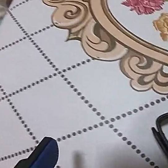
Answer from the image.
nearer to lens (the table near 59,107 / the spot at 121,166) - The spot at 121,166.
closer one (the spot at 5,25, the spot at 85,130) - The spot at 85,130.
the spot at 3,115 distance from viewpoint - 17.9 cm.
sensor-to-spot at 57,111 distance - 16.4 cm.
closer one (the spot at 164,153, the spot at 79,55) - The spot at 164,153.
